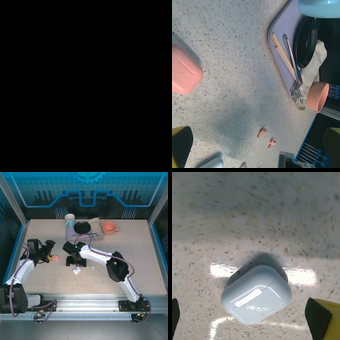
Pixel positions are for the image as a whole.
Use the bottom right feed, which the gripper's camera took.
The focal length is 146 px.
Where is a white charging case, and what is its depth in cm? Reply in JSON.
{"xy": [256, 294], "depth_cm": 11.7}
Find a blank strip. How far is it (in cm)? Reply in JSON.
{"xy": [248, 298], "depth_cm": 11.9}
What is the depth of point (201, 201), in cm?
11.7
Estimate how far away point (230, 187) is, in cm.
11.0
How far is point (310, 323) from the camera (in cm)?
8.7
